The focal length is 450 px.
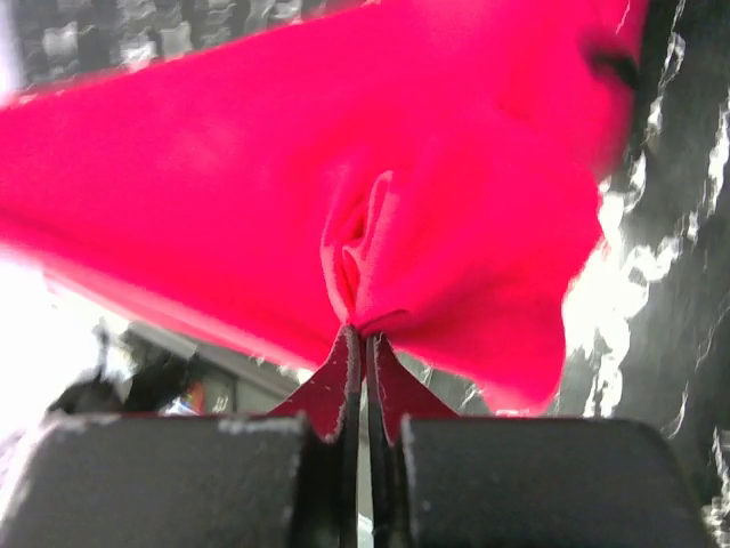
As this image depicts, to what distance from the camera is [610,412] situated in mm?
335

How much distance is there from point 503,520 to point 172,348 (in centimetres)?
61.9

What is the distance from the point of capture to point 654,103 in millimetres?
255

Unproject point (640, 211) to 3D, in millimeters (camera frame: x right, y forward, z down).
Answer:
(170, 278, -42)

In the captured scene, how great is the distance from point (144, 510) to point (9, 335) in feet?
2.80

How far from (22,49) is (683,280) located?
68.8 centimetres

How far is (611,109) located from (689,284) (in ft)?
0.40

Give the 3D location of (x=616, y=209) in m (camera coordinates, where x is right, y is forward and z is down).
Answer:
(0.158, 0.284, -0.044)

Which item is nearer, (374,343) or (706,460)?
(374,343)

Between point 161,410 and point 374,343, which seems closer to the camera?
point 374,343

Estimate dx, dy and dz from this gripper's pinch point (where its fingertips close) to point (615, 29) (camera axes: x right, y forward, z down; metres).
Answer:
(0.139, 0.098, -0.159)

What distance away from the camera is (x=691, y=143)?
0.831ft

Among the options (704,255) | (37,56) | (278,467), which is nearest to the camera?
(278,467)

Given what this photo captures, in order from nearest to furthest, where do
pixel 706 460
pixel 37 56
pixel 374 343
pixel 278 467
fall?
pixel 278 467, pixel 374 343, pixel 706 460, pixel 37 56

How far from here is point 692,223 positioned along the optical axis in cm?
26.7

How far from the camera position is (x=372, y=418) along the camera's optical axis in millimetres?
77

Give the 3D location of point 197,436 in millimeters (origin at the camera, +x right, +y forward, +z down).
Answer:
(-13, 33, 12)

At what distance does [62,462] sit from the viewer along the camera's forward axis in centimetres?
3.2

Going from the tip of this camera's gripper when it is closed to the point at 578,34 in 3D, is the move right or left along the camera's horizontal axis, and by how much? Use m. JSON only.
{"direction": "right", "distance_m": 0.119}

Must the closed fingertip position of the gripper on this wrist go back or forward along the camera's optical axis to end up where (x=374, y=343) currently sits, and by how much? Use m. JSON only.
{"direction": "back", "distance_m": 0.021}

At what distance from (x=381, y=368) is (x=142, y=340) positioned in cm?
59.7

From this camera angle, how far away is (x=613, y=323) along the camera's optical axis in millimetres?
311

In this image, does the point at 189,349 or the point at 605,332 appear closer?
the point at 605,332

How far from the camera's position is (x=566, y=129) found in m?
0.24

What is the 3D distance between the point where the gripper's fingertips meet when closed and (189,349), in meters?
0.48

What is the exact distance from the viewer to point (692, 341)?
291 mm
